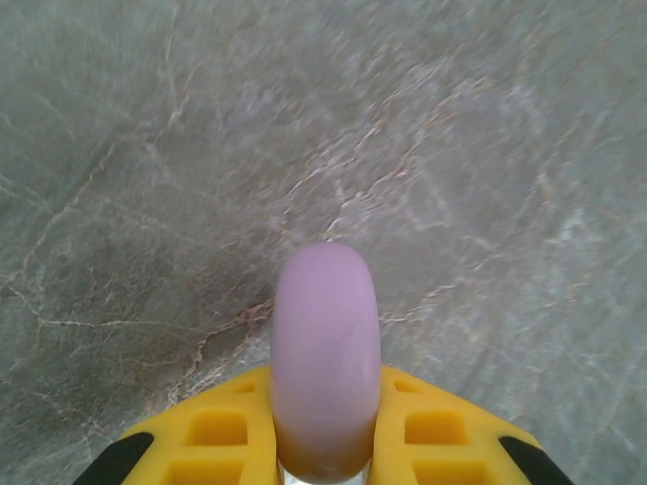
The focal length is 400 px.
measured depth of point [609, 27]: 23.3 cm
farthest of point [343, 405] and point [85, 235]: point [85, 235]
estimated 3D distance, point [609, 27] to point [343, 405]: 28.3 cm
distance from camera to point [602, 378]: 20.4 cm
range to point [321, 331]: 6.6 cm
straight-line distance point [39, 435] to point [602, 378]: 24.2 cm
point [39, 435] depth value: 10.0 cm
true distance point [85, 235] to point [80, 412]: 4.7 cm
